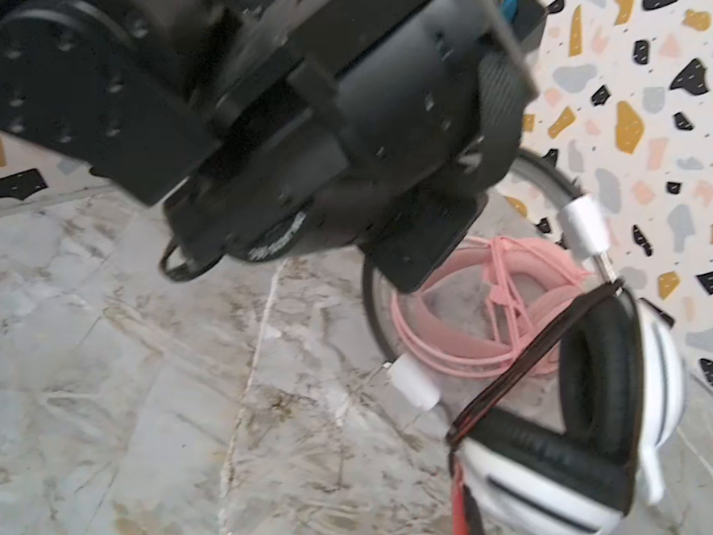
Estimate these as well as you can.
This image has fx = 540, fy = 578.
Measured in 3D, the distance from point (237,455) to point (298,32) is 39.8 cm.
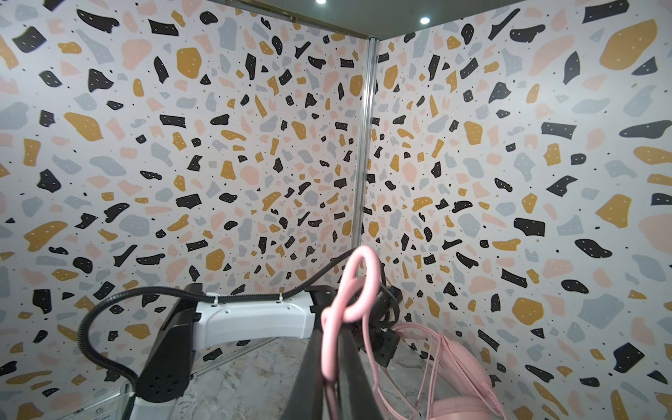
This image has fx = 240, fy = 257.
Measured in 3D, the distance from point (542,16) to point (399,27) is 32.7 cm.
